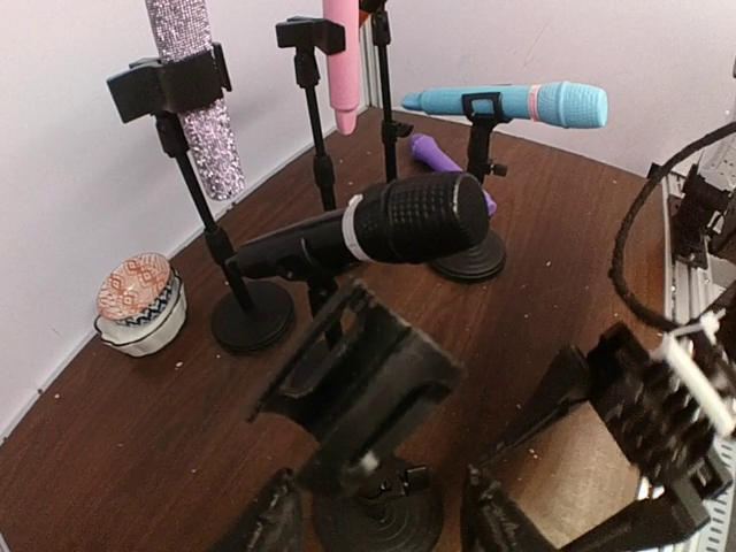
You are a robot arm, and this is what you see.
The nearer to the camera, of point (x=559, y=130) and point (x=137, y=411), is point (x=137, y=411).
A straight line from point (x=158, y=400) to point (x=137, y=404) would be 31 millimeters long.
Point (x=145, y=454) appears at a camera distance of 353 millimeters.
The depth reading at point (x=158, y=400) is 400 millimeters.
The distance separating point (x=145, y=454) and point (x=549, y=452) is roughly 430 millimeters.
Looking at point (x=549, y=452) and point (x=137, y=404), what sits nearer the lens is point (x=549, y=452).
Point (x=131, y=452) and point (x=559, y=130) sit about 953 millimeters from each other.
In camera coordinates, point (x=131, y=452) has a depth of 354 millimeters.
